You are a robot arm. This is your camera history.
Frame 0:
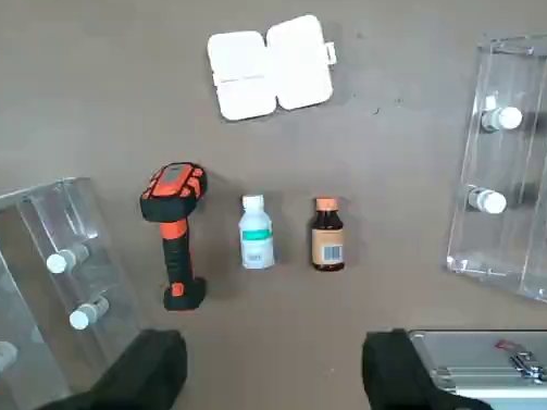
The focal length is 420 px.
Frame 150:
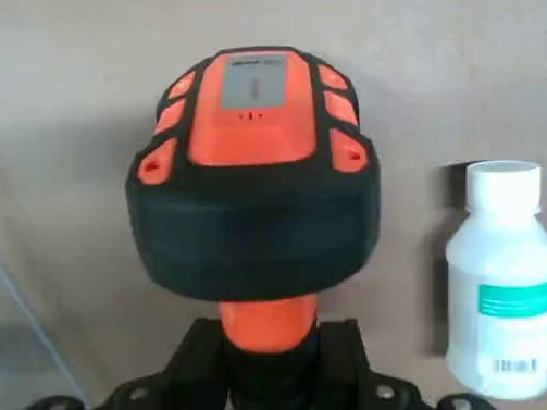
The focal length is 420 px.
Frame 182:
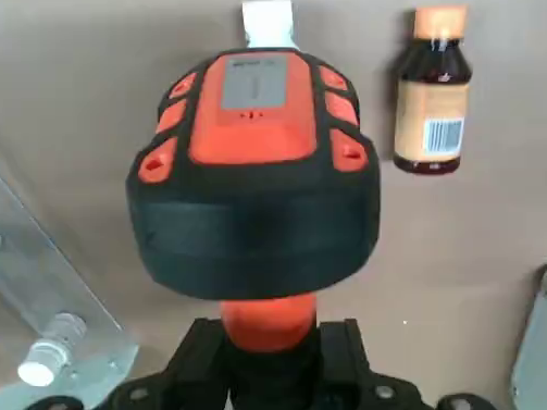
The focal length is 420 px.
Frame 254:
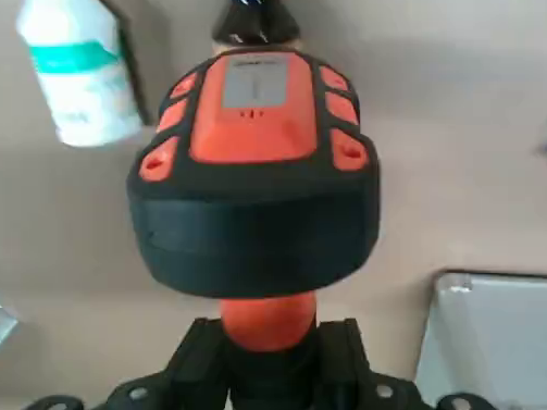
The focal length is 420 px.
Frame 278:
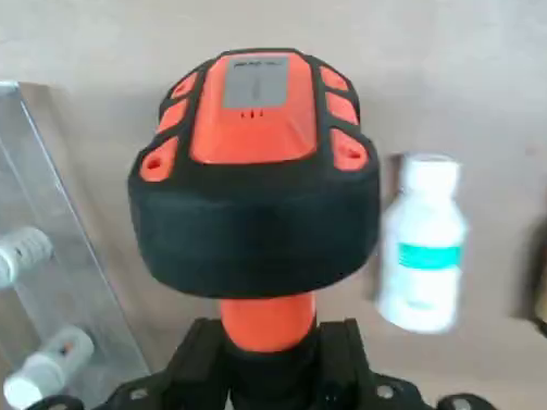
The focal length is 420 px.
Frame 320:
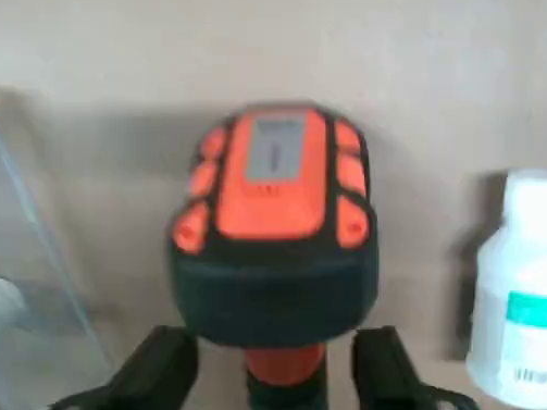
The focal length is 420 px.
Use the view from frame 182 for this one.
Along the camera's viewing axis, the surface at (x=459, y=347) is 39 centimetres out.
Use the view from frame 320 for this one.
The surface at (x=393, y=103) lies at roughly 19 centimetres from the camera.
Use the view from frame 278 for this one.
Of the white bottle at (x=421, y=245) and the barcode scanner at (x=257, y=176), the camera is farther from the white bottle.
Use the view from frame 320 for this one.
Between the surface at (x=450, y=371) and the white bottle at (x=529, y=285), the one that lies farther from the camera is the surface at (x=450, y=371).
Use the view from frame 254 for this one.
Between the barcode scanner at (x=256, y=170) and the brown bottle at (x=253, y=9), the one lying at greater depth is the brown bottle.
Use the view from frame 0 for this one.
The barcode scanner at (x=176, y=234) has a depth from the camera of 54 centimetres.
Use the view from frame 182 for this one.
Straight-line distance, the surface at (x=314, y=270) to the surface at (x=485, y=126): 26 centimetres.
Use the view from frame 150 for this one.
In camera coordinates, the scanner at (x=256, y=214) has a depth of 8 centimetres.
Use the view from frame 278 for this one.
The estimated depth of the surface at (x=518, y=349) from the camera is 28 centimetres.
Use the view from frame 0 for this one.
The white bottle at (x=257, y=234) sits 57 centimetres from the camera.
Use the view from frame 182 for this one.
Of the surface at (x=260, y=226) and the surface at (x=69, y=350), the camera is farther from the surface at (x=69, y=350).
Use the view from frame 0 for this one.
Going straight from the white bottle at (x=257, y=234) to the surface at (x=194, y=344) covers 21 centimetres.
